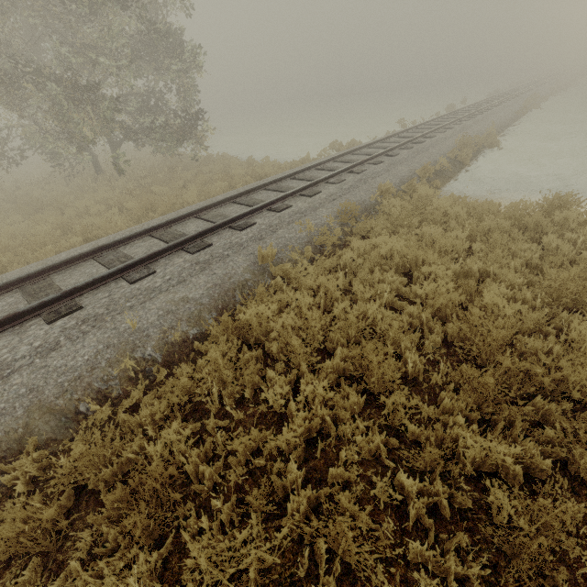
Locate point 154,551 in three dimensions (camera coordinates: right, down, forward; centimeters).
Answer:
(-133, 247, 281)

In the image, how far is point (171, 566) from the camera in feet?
8.89

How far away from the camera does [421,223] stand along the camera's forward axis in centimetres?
802

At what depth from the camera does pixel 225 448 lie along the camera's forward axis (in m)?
3.46

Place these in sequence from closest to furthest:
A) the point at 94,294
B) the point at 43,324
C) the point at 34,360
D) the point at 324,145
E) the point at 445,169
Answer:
the point at 34,360, the point at 43,324, the point at 94,294, the point at 445,169, the point at 324,145

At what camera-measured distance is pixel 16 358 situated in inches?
170

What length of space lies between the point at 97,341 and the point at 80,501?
2.16 metres

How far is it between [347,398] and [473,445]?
144 cm

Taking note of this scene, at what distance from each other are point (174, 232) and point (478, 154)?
14.3 metres

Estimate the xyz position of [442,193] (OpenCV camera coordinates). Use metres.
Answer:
(5.17, -3.49, 10.19)

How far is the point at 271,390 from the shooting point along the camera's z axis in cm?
369

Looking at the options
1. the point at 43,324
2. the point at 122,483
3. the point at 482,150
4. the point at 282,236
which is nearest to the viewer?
the point at 122,483

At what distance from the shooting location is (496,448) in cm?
302

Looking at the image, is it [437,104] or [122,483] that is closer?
[122,483]

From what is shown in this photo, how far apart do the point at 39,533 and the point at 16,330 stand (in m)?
3.42

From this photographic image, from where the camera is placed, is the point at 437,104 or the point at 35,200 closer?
the point at 35,200

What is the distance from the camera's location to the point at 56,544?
9.64 feet

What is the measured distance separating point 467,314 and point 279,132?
31.6 m

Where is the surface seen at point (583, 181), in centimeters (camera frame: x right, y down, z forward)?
(1005, -389, 1016)

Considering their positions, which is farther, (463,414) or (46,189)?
(46,189)

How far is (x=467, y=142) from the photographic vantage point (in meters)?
13.0
